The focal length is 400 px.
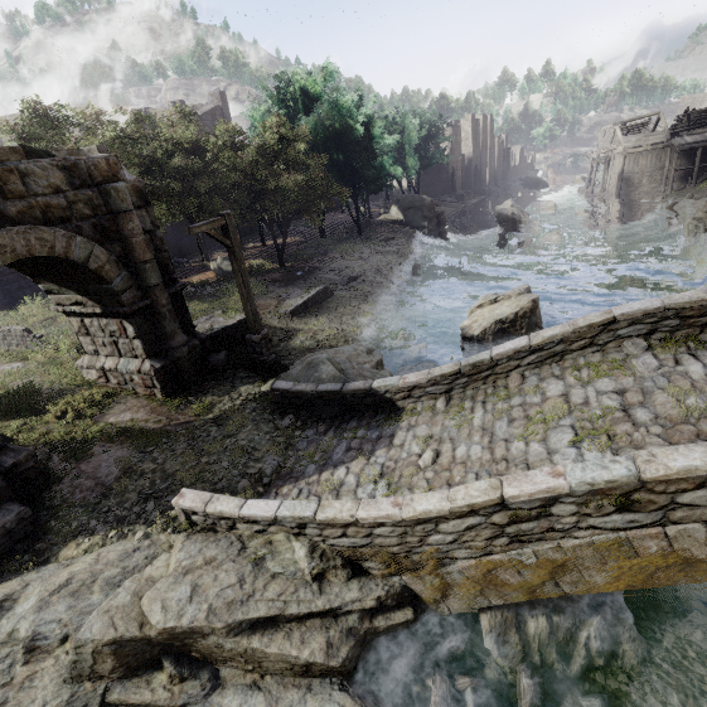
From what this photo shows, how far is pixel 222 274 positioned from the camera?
24.6 meters

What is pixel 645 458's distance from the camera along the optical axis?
414 cm

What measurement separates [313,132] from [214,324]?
20.9m

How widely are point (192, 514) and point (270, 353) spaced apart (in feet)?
21.0

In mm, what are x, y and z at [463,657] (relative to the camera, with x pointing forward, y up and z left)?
(6249, -4844, -1750)

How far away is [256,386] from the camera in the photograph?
12.2 m

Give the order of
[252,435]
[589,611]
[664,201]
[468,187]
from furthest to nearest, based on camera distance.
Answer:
[468,187] > [664,201] > [252,435] > [589,611]

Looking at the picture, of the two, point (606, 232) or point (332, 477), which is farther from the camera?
point (606, 232)

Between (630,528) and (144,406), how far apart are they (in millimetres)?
11218

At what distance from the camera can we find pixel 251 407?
1042cm

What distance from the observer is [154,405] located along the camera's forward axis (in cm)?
1129

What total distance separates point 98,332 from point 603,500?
12.4 m

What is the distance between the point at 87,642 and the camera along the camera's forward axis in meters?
5.26

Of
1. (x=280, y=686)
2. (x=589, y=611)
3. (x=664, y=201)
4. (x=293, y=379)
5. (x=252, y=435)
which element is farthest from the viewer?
(x=664, y=201)

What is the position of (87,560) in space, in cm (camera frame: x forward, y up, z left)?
(700, -358, 459)

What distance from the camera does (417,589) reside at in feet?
20.1

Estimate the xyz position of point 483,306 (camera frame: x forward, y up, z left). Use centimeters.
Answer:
(1667, 192, -540)

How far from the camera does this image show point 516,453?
20.2 feet

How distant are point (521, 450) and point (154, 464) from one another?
7837 millimetres

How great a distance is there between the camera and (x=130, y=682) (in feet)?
17.9

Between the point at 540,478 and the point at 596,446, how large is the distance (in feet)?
4.42

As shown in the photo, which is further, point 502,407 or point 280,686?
point 502,407

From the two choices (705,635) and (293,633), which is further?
(705,635)
